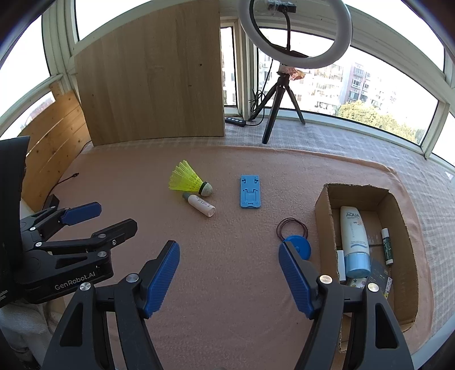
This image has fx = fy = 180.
Asked to hand over the right-hand one of the two as seen in the picture, which would you give, the white sunscreen tube or the small white bottle seen at x=200, y=204?
the white sunscreen tube

Is a leftward sweep from the image centre the one that risks meeting the round blue tape measure?
no

If the gripper drifted off the small white bottle seen at x=200, y=204 and ended up over the round blue tape measure, which way did it drift, left or right?
right

If a vertical crop line were drawn between the white sunscreen tube and the yellow shuttlecock, which side, right or left, should you keep to retain the white sunscreen tube?
right

